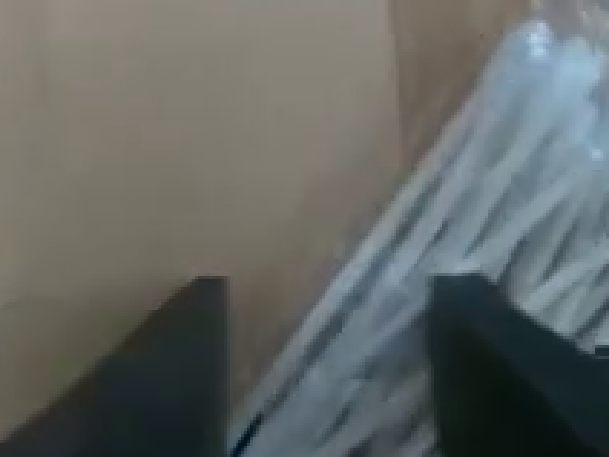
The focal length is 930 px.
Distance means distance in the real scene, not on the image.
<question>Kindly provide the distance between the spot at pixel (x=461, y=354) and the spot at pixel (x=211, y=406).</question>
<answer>1 in.</answer>
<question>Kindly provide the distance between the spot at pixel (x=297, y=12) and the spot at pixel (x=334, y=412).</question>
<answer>2 in.</answer>
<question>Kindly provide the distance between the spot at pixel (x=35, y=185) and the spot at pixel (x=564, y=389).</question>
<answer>2 in.</answer>
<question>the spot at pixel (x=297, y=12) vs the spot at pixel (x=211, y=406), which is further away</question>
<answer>The spot at pixel (x=297, y=12).</answer>
